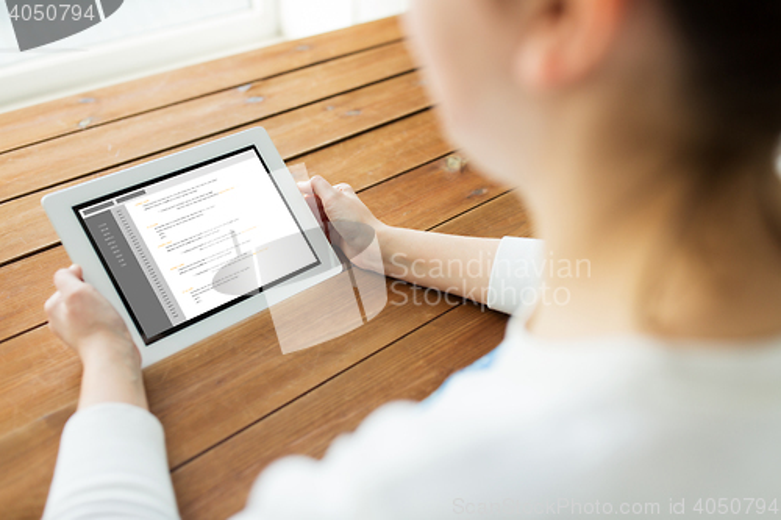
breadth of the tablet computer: 24.8 centimeters
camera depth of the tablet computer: 73.0 centimeters
